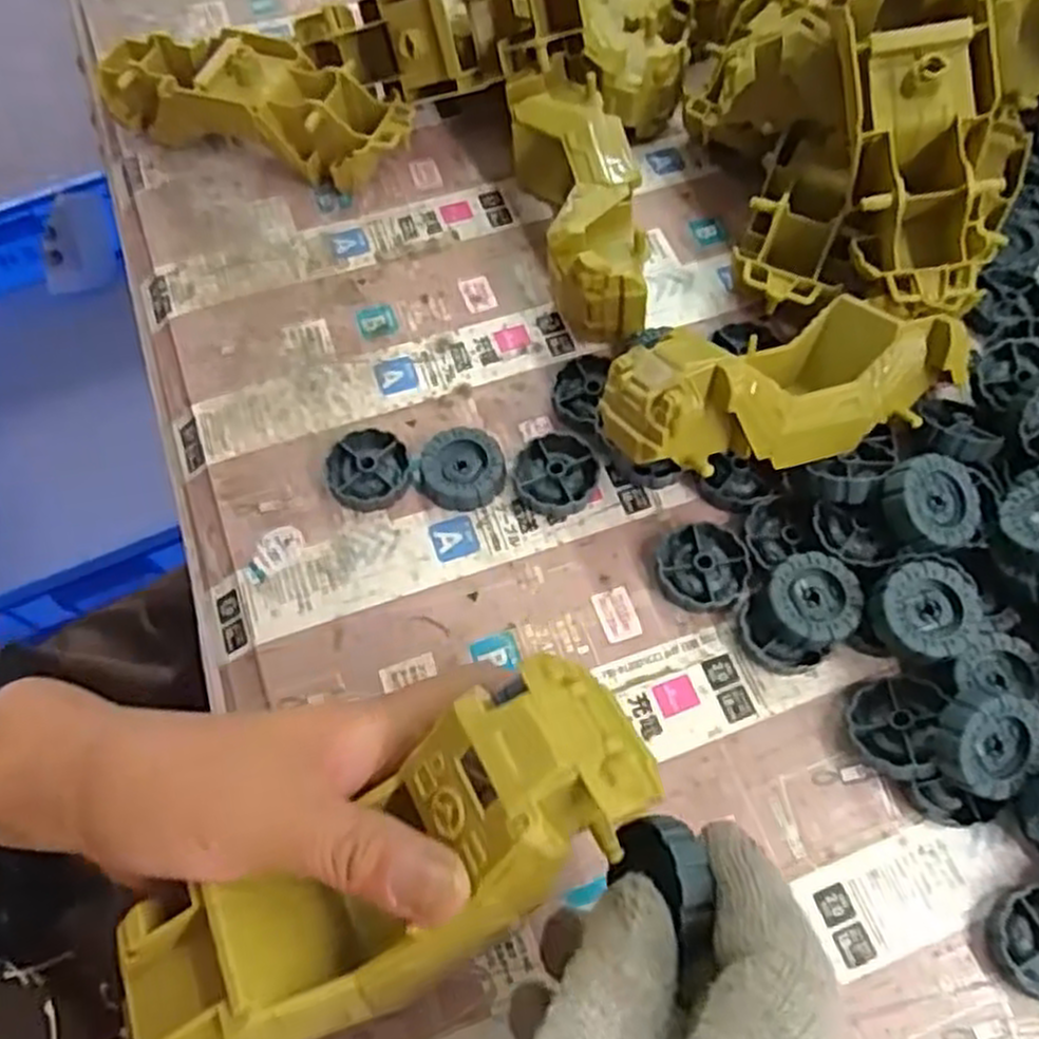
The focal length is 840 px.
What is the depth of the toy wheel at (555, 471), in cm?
38.7
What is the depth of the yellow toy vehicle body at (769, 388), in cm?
36.3
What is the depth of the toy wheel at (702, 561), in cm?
36.6
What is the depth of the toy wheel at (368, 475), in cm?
38.9
